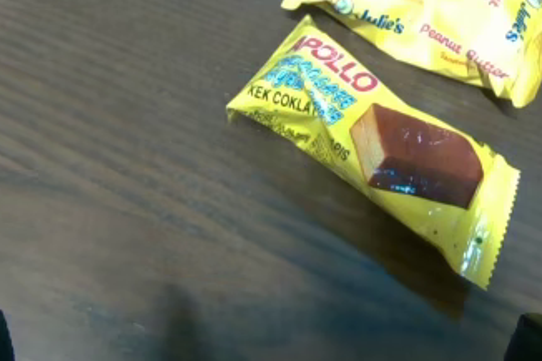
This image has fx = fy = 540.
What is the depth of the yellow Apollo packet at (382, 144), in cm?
19.4
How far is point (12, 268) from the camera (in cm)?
18.1
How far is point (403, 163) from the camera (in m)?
0.186
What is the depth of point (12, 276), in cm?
18.0
